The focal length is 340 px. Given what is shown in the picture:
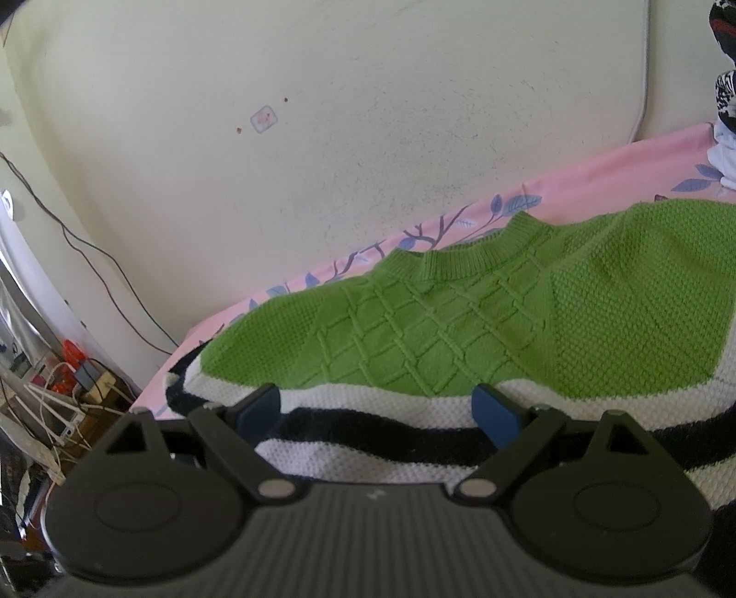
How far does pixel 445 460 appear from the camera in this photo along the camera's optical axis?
0.431 ft

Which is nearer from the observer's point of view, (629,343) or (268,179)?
(629,343)

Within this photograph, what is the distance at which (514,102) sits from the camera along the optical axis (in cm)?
25.9

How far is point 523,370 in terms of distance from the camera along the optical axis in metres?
0.147

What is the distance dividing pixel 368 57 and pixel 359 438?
0.322 m

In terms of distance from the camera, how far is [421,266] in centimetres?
26.8

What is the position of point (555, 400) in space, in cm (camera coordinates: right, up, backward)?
(7.3, -3.8, -12.4)

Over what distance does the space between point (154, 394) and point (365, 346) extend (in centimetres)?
43.5

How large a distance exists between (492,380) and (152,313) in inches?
30.19

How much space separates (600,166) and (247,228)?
43.4 centimetres

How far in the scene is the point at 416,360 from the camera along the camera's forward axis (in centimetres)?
18.5

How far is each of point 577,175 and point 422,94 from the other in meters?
0.168

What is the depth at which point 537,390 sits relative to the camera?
0.427 feet

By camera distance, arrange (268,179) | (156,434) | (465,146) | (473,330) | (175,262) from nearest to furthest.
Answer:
(156,434) → (473,330) → (465,146) → (268,179) → (175,262)

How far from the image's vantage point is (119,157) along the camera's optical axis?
411 mm

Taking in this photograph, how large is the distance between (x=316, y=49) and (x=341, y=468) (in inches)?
14.07

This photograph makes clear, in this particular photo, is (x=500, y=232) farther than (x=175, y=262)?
No

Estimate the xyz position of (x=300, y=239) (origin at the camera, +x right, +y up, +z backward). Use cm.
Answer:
(-10.1, 8.8, -43.1)

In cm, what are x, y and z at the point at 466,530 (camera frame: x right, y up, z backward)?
(1.5, -3.7, -4.6)

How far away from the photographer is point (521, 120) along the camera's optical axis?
0.881 ft

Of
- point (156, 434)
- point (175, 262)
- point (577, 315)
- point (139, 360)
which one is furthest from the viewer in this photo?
point (139, 360)

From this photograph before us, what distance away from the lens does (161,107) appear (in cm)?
34.2

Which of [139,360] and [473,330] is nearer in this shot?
[473,330]
